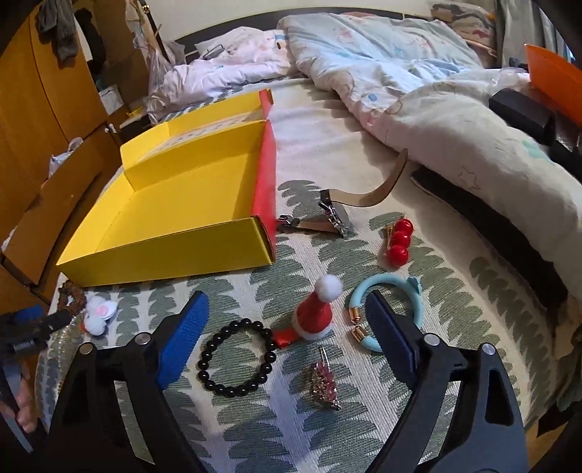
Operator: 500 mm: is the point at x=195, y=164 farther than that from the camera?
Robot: no
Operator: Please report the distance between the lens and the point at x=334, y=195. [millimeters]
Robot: 201 mm
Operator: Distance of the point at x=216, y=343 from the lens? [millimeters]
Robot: 165 mm
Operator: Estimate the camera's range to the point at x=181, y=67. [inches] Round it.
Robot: 28 in
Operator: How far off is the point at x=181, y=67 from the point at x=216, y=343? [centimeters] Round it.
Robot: 108 cm
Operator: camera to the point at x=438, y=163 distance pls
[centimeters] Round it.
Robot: 21 cm
